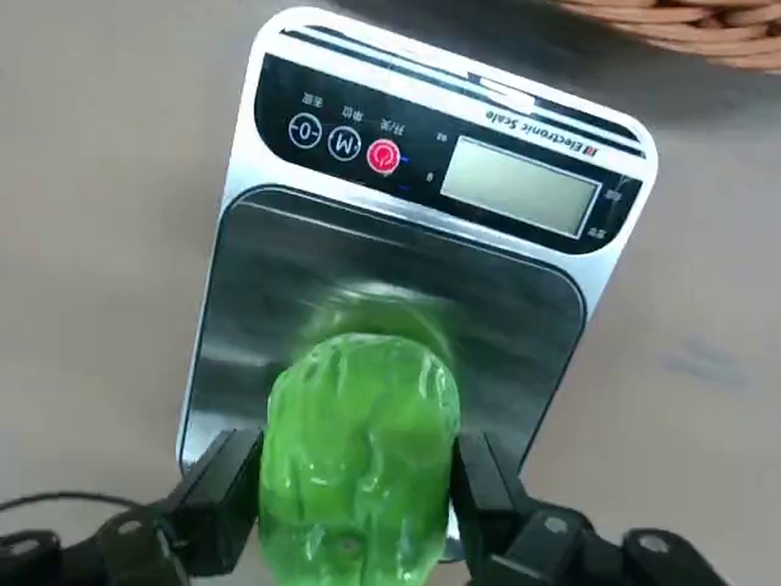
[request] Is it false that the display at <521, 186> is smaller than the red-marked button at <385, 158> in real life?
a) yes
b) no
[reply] a
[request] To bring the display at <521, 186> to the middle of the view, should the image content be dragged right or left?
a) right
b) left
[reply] b
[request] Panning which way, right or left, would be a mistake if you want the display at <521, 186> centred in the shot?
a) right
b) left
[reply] b
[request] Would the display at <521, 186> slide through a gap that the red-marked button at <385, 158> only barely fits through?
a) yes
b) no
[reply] b
